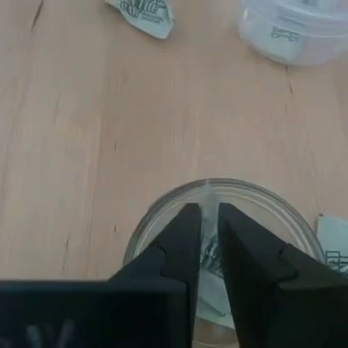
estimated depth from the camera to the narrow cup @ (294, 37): 17 centimetres
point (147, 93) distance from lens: 19 centimetres
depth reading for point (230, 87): 19 centimetres
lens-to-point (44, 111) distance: 18 centimetres
